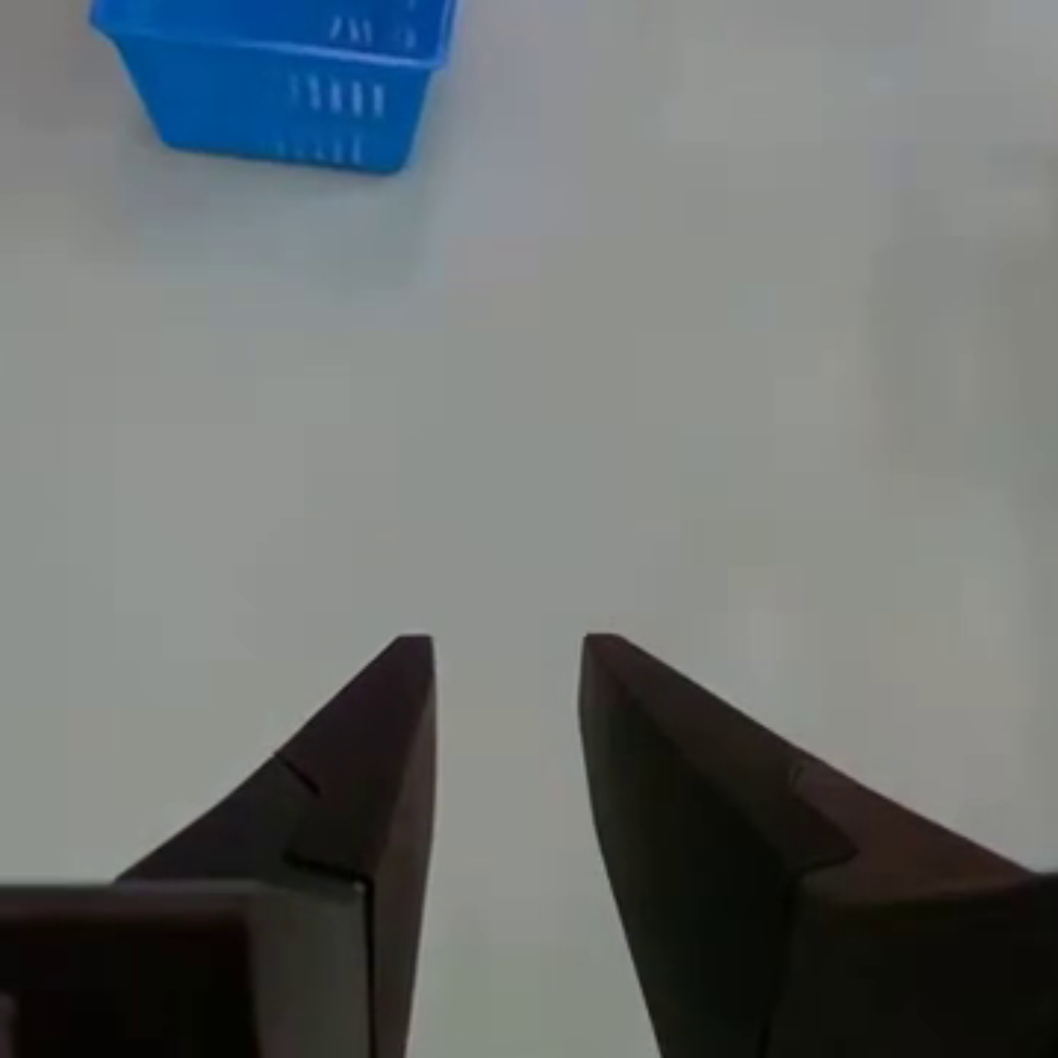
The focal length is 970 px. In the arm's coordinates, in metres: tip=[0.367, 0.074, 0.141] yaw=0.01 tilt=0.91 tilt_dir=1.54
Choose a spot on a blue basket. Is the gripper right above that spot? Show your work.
Blue basket: pixel (278, 78)
Going straight down, the gripper lands at: (454, 917)
Offset right in the image ~ -0.059 m
Offset up in the image ~ 0.240 m
Image right, in the arm's axes = (cos(yaw), sin(yaw)) = (cos(0.01), sin(0.01)) = (1.000, 0.010)
Image up, in the arm's axes = (-sin(yaw), cos(yaw)) = (-0.010, 1.000)
Move = offset right * image right + offset up * image up = -0.059 * (1.000, 0.010) + 0.240 * (-0.010, 1.000) = (-0.061, 0.239) m
Goal = tip + move = (0.367, 0.074) + (-0.061, 0.239) = (0.306, 0.313) m
Distance to move = sqrt((-0.061)**2 + 0.239**2) = 0.247 m
Lined up (within 0.02 m)? 0.247 >= 0.02, so no
